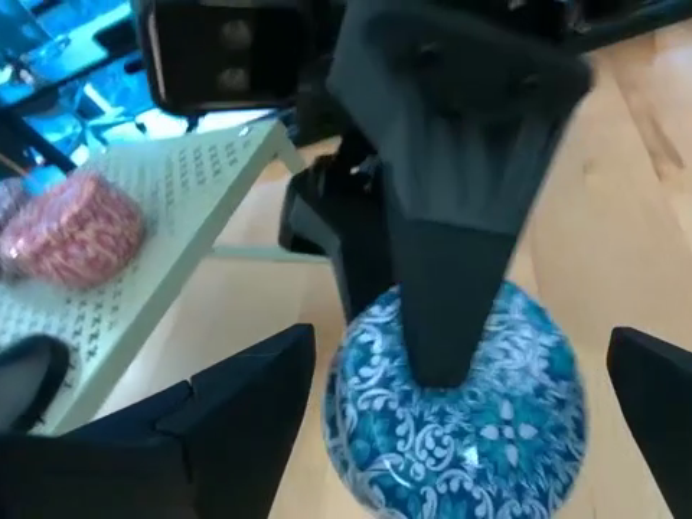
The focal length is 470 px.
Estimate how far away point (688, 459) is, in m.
0.080
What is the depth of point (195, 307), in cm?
44.1
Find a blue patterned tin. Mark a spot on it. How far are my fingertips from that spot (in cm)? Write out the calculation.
Where the fingertips would meet: at (460, 346), depth: about 11.0 cm
Blue patterned tin: at (454, 397), depth: about 10.1 cm
Ahead = object depth - fingertip depth = 10.1 - 11.0 = -0.9 cm
Right of the fingertips: about -0.2 cm
Down from the fingertips: about 1.0 cm
Straight-line distance = sqrt(ahead^2 + right^2 + down^2) = sqrt((-0.9)^2 + (-0.2)^2 + 1.0^2) = 1.4 cm
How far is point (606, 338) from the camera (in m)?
0.273
